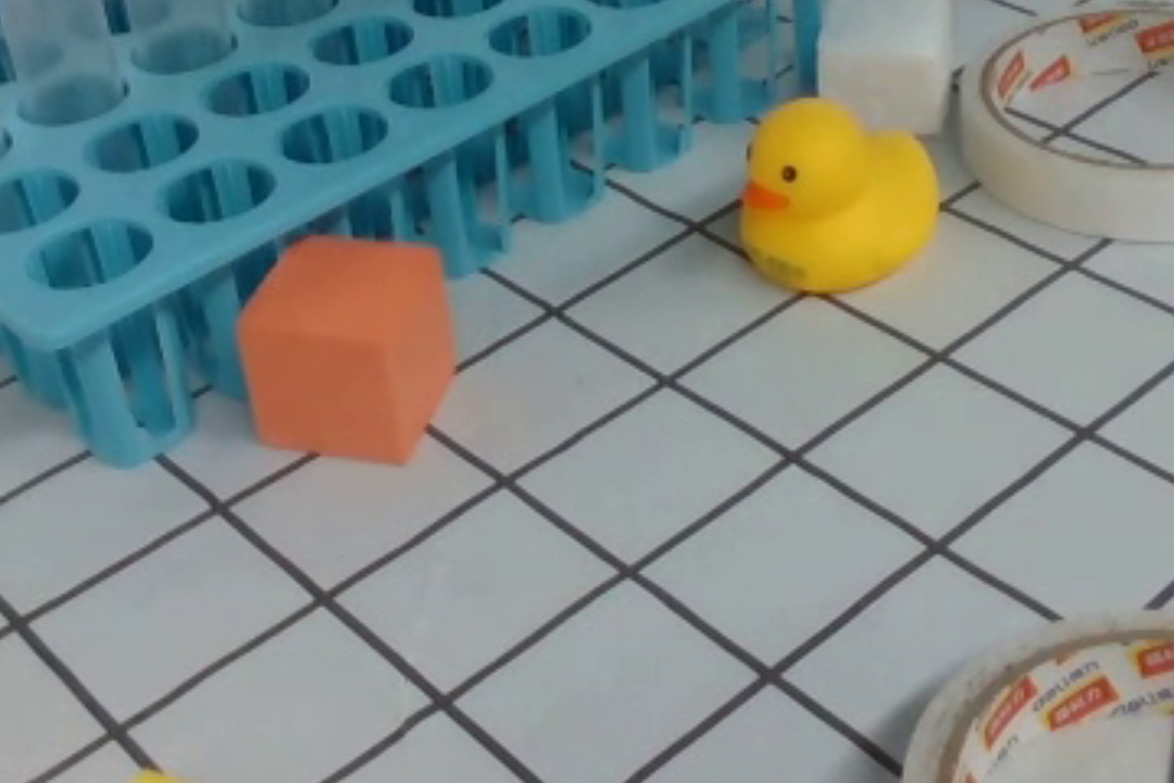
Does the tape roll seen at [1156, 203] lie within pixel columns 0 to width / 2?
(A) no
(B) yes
A
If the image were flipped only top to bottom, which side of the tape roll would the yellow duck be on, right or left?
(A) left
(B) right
A
